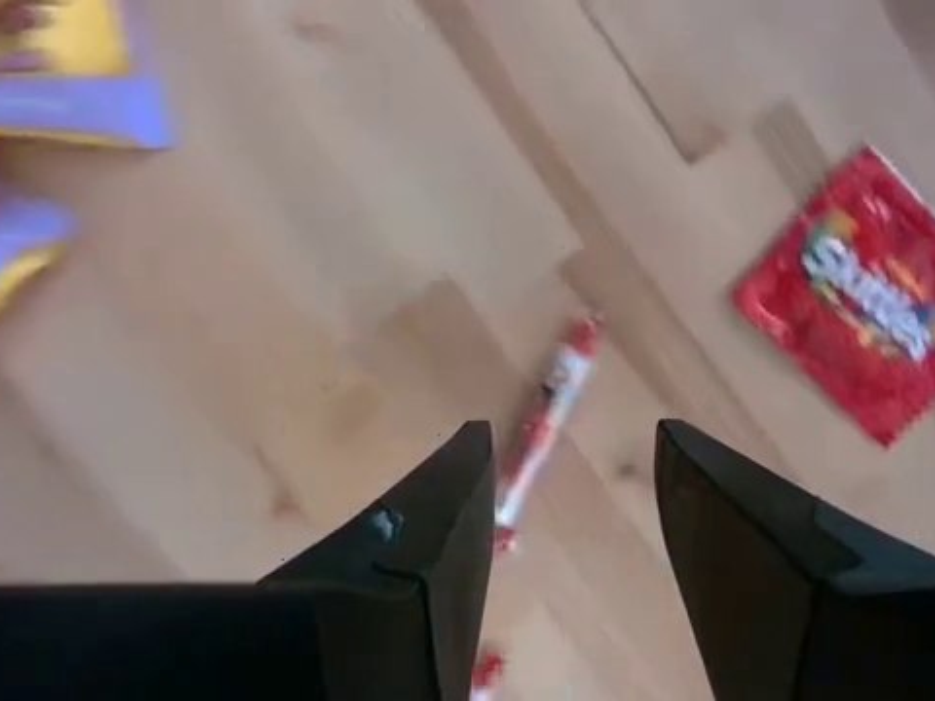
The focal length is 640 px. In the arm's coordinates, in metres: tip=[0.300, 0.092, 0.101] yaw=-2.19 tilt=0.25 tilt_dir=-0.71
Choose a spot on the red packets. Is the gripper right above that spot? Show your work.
Red packets: pixel (879, 295)
Spot straight below the gripper: (554, 364)
Gap right in the picture ≈ 0.116 m
Gap up in the picture ≈ 0.024 m
Picture right, in the arm's axes = (cos(yaw), sin(yaw)) = (cos(-2.19), sin(-2.19)) = (-0.580, -0.814)
Picture up, in the arm's axes = (-sin(yaw), cos(yaw)) = (0.814, -0.580)
Move = gap right × picture right + gap up × picture up = 0.116 × (-0.580, -0.814) + 0.024 × (0.814, -0.580) = (-0.048, -0.108) m
Target = tip + move = (0.300, 0.092) + (-0.048, -0.108) = (0.252, -0.016) m
Distance to move = √((-0.048)² + (-0.108)²) = 0.118 m
Lined up (within 0.02 m)? 0.118 ≥ 0.02, so no
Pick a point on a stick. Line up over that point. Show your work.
Stick: pixel (544, 425)
Spot straight below the gripper: (554, 364)
Gap right in the picture ≈ -0.003 m
Gap up in the picture ≈ -0.022 m
Picture right, in the arm's axes = (cos(yaw), sin(yaw)) = (cos(-2.19), sin(-2.19)) = (-0.580, -0.814)
Picture up, in the arm's axes = (-sin(yaw), cos(yaw)) = (0.814, -0.580)
Move = gap right × picture right + gap up × picture up = -0.003 × (-0.580, -0.814) + (-0.022) × (0.814, -0.580) = (-0.016, 0.015) m
Target = tip + move = (0.300, 0.092) + (-0.016, 0.015) = (0.284, 0.107) m
Distance to move = √((-0.016)² + 0.015²) = 0.022 m
Lined up before moving (within 0.02 m)? 0.022 ≥ 0.02, so no
